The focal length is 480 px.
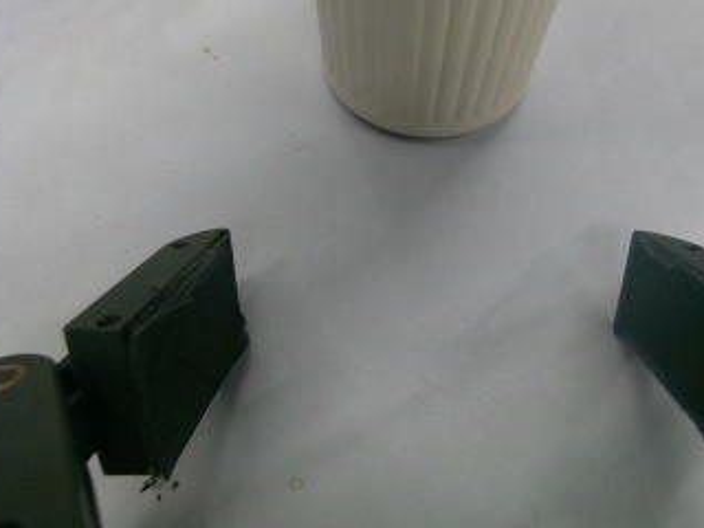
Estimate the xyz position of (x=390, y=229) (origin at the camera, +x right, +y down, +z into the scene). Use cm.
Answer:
(0.9, -0.8, 11.2)

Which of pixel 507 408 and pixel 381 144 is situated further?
pixel 381 144

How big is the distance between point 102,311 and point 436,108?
0.08 m

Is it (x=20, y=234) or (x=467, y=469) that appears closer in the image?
(x=467, y=469)

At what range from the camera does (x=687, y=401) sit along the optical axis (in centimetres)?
7.2

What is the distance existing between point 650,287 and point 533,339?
0.089ft

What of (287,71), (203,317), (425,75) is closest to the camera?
(203,317)

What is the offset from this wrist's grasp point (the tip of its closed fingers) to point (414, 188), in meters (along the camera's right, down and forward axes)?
(-0.005, -0.021, 0.006)

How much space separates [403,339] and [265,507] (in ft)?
0.14

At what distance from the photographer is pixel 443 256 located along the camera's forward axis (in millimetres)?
109

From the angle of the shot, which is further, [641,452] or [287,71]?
[287,71]

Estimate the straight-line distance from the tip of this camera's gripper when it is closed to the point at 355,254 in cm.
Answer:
2.0

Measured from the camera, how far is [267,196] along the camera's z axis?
11.8 cm

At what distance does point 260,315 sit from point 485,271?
51 mm

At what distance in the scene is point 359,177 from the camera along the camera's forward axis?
11.9 cm

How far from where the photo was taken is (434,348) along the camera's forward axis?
10.0 cm

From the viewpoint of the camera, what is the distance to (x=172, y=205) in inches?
4.66

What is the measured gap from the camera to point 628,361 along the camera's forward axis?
9.6 centimetres

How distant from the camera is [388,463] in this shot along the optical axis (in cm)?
9.2

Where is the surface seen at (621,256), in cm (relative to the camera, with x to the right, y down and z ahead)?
(6.3, -0.2, 10.6)

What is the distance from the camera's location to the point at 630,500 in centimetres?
8.6

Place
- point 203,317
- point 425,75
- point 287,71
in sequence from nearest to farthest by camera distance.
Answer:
point 203,317
point 425,75
point 287,71

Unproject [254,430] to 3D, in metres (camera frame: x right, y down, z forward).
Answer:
(-0.019, 0.033, 0.096)

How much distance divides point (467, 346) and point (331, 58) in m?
0.08

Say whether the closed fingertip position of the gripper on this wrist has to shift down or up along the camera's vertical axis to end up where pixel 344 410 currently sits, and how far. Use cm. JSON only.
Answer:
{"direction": "down", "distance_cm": 2.7}

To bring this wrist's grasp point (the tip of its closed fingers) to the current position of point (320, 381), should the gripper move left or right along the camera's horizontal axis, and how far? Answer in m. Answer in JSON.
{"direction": "left", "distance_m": 0.027}

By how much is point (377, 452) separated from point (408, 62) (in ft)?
0.27
